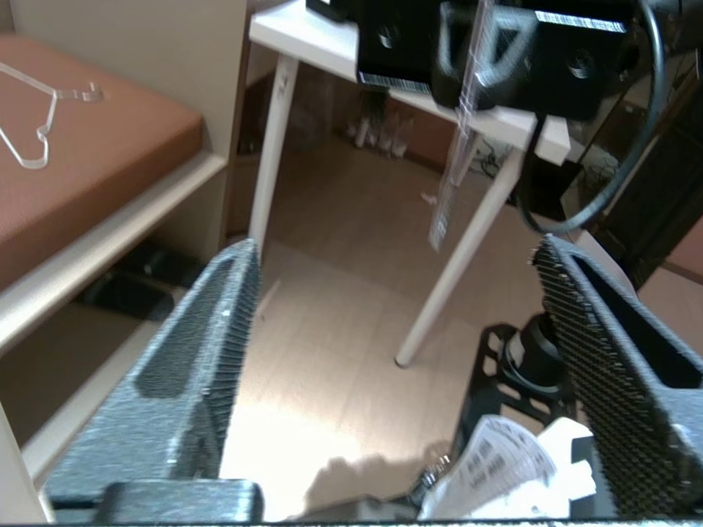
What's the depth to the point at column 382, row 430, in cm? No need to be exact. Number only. 112
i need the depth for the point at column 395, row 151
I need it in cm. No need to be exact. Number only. 209
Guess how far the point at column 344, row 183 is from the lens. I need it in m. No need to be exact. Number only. 1.81
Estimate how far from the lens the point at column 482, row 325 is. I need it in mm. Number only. 1485
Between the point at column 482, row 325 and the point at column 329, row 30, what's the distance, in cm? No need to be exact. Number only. 98
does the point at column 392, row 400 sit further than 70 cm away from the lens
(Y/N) Y
